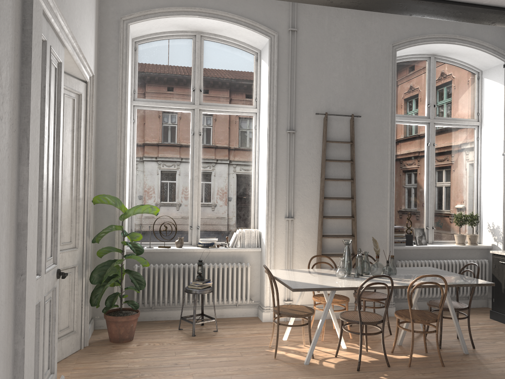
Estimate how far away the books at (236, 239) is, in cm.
603.9
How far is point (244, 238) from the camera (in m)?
6.044
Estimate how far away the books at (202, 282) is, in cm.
537.5
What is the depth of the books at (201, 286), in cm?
536.8
